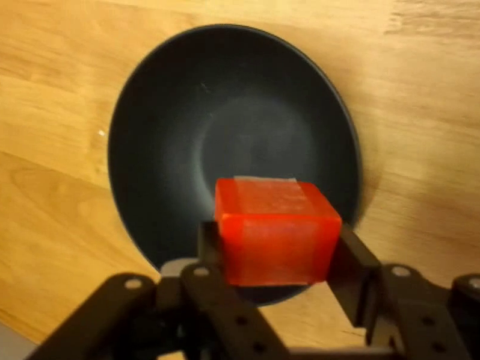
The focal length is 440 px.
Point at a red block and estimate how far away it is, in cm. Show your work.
Pixel: (279, 243)
Edge pixels: (218, 232), (340, 232)
Size in pixels = 340 − 218 = 122 px
Real size ≈ 4.2 cm
Depth = focal length × real size ÷ size in pixels = 440 × 4.2 ÷ 122 = 15.1 cm
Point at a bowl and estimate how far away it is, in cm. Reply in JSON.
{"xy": [246, 132], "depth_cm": 30.9}
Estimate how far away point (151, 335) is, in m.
0.116
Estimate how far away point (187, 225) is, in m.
0.327
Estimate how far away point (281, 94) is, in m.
0.284
